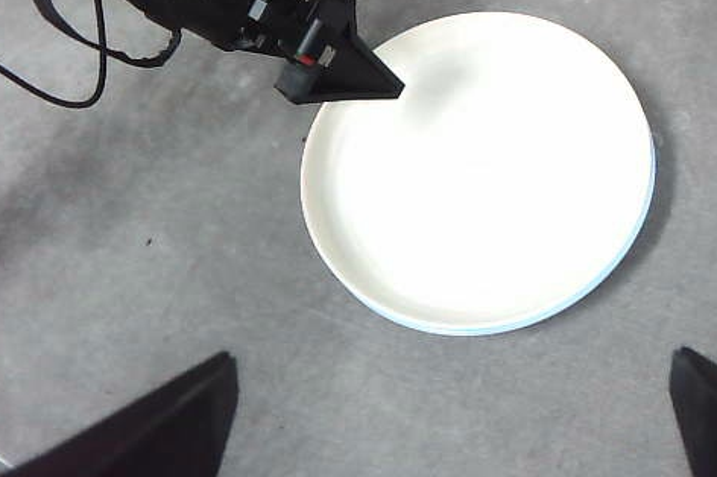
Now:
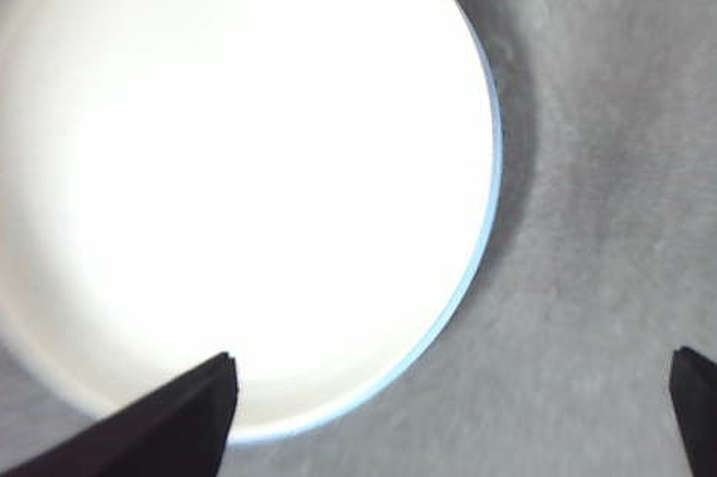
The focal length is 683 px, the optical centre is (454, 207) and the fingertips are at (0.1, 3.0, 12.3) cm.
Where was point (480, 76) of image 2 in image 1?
[646, 140]
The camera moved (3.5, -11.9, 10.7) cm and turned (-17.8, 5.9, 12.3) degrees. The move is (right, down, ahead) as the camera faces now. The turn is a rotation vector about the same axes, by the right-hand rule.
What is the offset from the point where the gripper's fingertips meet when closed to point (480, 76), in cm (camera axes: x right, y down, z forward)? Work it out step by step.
In image 1: (646, 140)
Lens distortion: small
With the camera's turn undone = (646, 140) rotated by (17.8, -5.9, -12.3) degrees = (542, -119)
Disparity in y = -119 - 76 = -195 px
Pixels from centre = -119 - 207 = -326 px
Depth = (focal length · move down - pixels from centre · move ahead) / disparity = (683 · (-11.9) - (-326) · 10.7) / (-195) = (-8127.7 - (-3488.2)) / (-195) = -4639.5 / (-195) = 23.8 cm
Right of the camera = (x - centre x) · depth / focal length = (480 - 454) · 23.8 / 683 = 0.9 cm
Down from the camera = (y - centre y) · depth / focal length = (76 - 207) · 23.8 / 683 = -4.6 cm
From the fingertips = (right, down, depth) - fingertips = (0.9, -4.6, 23.8) - (0.1, 3.0, 12.3) = (0.8, -7.6, 11.5) cm
Between the fingers? no
